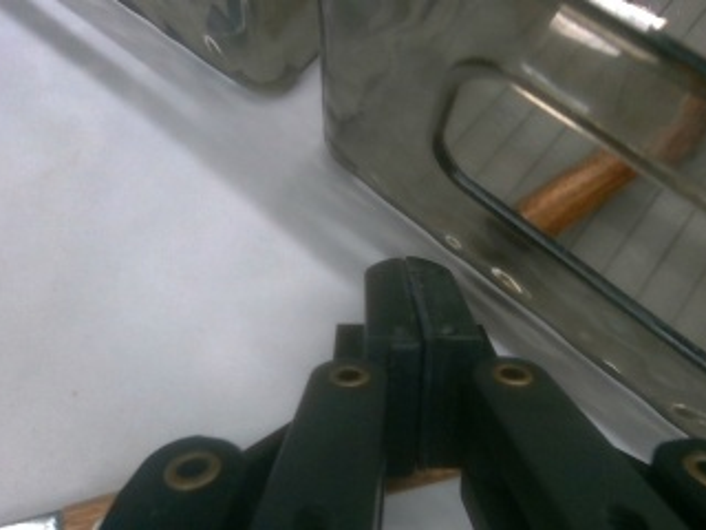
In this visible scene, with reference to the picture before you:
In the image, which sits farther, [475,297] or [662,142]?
[475,297]

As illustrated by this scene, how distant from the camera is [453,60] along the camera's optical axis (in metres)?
0.07

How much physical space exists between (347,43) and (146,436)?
0.10 meters

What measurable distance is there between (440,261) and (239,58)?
0.250 feet

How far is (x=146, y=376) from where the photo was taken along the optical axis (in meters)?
0.11

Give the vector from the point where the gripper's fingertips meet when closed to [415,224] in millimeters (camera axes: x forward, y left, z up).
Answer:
(16, -6, 17)

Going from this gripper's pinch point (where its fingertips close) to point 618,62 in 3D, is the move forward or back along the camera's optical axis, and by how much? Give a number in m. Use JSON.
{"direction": "back", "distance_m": 0.056}

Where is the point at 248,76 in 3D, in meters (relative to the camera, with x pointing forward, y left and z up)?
(0.134, 0.029, 0.053)

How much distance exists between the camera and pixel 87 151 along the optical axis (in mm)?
133

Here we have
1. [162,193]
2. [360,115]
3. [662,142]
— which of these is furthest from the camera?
[162,193]

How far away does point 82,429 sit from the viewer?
0.358 ft

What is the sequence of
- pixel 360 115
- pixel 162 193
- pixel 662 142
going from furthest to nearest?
pixel 162 193, pixel 360 115, pixel 662 142

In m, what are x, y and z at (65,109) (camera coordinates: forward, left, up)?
(0.138, 0.082, 0.044)

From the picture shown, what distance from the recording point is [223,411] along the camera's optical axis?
11.1cm

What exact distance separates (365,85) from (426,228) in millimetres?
43

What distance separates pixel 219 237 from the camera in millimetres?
126

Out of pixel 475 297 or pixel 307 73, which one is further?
pixel 307 73

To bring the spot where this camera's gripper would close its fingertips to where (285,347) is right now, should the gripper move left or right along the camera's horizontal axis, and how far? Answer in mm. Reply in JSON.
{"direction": "left", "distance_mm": 27}

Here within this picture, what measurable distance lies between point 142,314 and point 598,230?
119 millimetres

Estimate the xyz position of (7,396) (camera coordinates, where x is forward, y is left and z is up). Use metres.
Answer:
(0.111, 0.079, -0.030)

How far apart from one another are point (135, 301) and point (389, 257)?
0.07 metres

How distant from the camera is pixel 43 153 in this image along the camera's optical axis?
0.435ft

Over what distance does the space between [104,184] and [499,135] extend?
0.11m

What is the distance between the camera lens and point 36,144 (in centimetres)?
13.3

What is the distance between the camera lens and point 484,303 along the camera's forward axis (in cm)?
12.2

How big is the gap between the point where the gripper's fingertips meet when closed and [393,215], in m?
0.03

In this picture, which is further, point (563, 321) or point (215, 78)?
point (215, 78)
